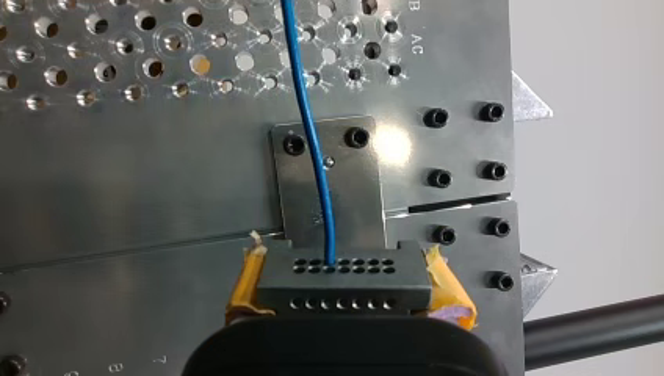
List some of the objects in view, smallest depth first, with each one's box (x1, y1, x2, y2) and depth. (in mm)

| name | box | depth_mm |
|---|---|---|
| black socket head bolt | [0, 291, 11, 315] | 210 |
| black socket head bolt | [283, 135, 305, 157] | 220 |
| black socket head bolt | [345, 127, 370, 149] | 224 |
| metal bracket plate | [271, 118, 385, 248] | 227 |
| black socket head bolt | [479, 103, 504, 122] | 235 |
| black socket head bolt | [423, 108, 449, 128] | 236 |
| black socket head bolt | [428, 169, 453, 188] | 236 |
| black socket head bolt | [487, 218, 511, 238] | 245 |
| black socket head bolt | [434, 226, 456, 246] | 245 |
| black socket head bolt | [482, 161, 507, 182] | 246 |
| black socket head bolt | [489, 271, 515, 291] | 252 |
| black tube | [525, 295, 664, 370] | 304 |

